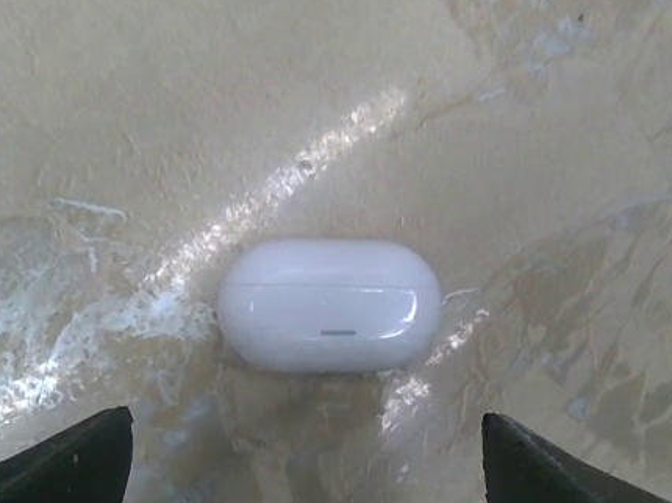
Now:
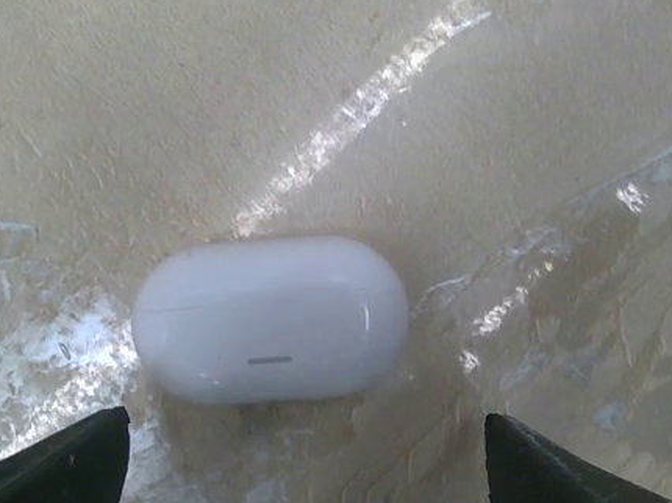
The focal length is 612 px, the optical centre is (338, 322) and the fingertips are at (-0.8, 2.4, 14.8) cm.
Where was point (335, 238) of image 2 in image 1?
[389, 242]
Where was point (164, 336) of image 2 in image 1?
[251, 306]
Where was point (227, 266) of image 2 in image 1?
[304, 255]
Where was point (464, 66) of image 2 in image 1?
[484, 126]
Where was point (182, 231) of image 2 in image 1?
[254, 229]
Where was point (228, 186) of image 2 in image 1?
[296, 197]
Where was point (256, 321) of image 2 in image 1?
[329, 300]
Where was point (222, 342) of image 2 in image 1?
[300, 315]
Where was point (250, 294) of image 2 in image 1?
[326, 277]
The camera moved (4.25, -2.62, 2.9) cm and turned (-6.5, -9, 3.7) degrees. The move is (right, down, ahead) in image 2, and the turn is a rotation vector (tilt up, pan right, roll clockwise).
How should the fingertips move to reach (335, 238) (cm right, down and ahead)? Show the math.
Same point in image 1: (389, 242)
Lens distortion: small
With the camera's turn undone = (389, 242) rotated by (6.5, 9, -3.7) degrees = (482, 160)
Shift in x = 482 - 335 = 147 px
Pixels from centre = 482 - 338 = 144 px
Depth = (focal length * move right - pixels from centre * move ahead) / shift = (612 * 4.25 - 144 * 2.9) / 147 = (2601 - 417.6) / 147 = 2183.4 / 147 = 14.9 cm
Right of the camera = (x - centre x) * depth / focal length = (335 - 338) * 14.9 / 612 = -0.1 cm
Down from the camera = (y - centre y) * depth / focal length = (238 - 322) * 14.9 / 612 = -2.0 cm
From the fingertips = (right, down, depth) - fingertips = (-0.1, -2.0, 14.9) - (-0.8, 2.4, 14.8) = (0.7, -4.4, 0.1) cm
Between the fingers? no
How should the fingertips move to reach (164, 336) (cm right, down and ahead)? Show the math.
Same point in image 1: (251, 306)
Lens distortion: small
With the camera's turn undone = (251, 306) rotated by (6.5, 9, -3.7) degrees = (344, 239)
Shift in x = 344 - 164 = 180 px
Pixels from centre = 344 - 338 = 6 px
Depth = (focal length * move right - pixels from centre * move ahead) / shift = (612 * 4.25 - 6 * 2.9) / 180 = (2601 - 17.4) / 180 = 2583.6 / 180 = 14.4 cm
Right of the camera = (x - centre x) * depth / focal length = (164 - 338) * 14.4 / 612 = -4.1 cm
Down from the camera = (y - centre y) * depth / focal length = (336 - 322) * 14.4 / 612 = 0.3 cm
From the fingertips = (right, down, depth) - fingertips = (-4.1, 0.3, 14.4) - (-0.8, 2.4, 14.8) = (-3.3, -2.1, -0.4) cm
Between the fingers? maybe
